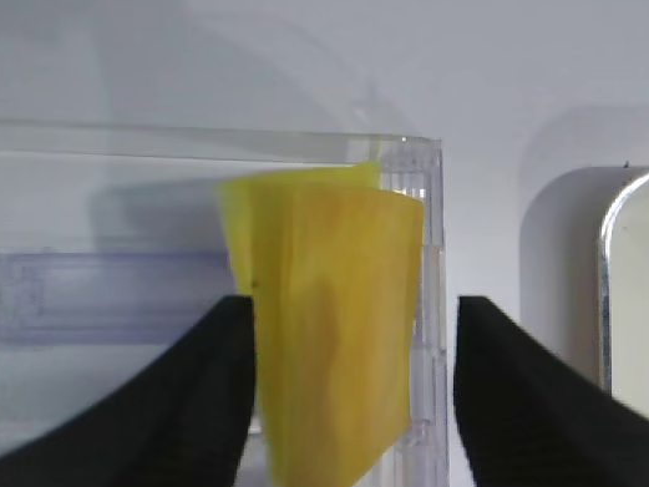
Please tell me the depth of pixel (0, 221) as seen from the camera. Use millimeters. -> About 245 millimeters from the camera.
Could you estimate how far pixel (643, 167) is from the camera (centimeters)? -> Pixel (643, 167) sits about 24 centimeters away.
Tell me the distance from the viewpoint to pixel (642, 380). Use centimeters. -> Approximately 23 centimeters.
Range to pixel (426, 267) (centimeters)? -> I'd say 24 centimeters.
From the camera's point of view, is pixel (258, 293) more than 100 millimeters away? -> yep
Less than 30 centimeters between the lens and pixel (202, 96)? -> yep
